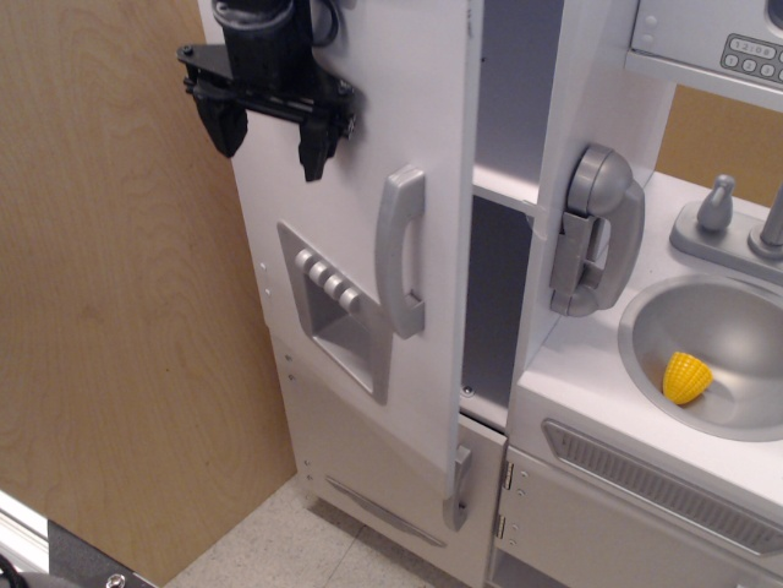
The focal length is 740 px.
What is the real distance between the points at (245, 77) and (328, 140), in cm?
5.6
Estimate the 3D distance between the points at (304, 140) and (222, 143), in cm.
6.2
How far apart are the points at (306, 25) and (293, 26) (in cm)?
1.9
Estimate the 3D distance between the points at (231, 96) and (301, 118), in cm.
4.3
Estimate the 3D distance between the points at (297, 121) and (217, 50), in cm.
5.9
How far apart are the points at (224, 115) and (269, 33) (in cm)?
8.4
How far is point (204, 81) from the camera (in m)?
0.420
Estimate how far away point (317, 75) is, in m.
0.406
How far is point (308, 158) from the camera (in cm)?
42.9
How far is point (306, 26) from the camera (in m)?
0.405
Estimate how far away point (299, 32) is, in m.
0.398
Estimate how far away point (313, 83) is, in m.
0.402
